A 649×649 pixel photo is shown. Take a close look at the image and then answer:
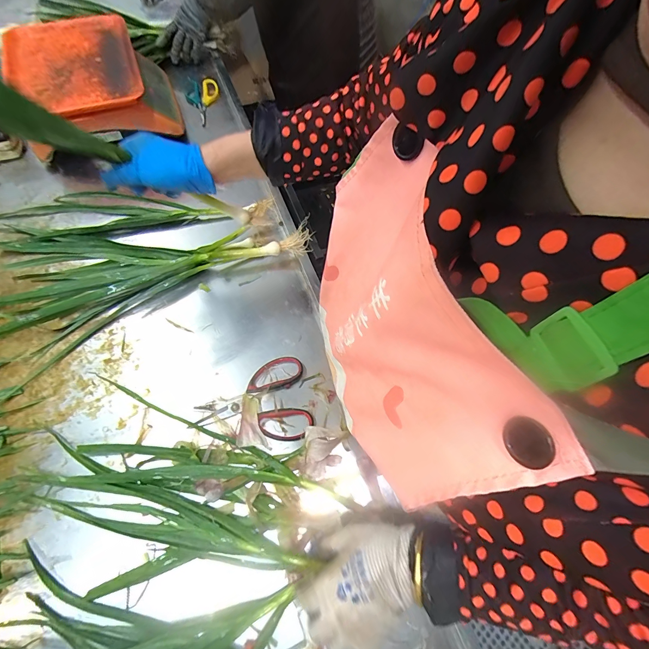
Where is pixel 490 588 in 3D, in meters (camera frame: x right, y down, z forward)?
(0.139, 0.222, 0.277)

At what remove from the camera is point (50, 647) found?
38.1 cm

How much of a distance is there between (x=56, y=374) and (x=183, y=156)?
38.6 centimetres

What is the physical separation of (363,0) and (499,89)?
94.7cm

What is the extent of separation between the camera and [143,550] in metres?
0.423

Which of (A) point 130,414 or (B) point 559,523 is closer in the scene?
(B) point 559,523

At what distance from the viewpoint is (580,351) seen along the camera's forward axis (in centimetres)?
13.1

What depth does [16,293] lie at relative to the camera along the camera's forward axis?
557 millimetres

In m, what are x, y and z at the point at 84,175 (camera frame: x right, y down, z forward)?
(-0.503, -0.311, 0.689)

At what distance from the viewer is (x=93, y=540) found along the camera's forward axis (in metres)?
0.426

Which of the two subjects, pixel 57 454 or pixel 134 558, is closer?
pixel 134 558

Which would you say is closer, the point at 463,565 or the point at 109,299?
the point at 463,565

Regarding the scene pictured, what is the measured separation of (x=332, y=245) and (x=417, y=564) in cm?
31.2

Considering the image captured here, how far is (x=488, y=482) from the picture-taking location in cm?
17.7

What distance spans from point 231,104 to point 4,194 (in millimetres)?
525

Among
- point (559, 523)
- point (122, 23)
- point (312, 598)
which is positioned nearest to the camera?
point (559, 523)

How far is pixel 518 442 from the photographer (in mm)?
162

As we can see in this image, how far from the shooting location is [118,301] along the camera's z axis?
54.8cm

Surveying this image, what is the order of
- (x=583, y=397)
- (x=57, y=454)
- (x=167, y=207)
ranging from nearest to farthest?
(x=583, y=397) → (x=57, y=454) → (x=167, y=207)

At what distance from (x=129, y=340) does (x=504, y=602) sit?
1.889 ft

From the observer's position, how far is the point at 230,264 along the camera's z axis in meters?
0.610

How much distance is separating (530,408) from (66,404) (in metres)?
0.593

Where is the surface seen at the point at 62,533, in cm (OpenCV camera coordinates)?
(-34.0, 27.1, 42.7)
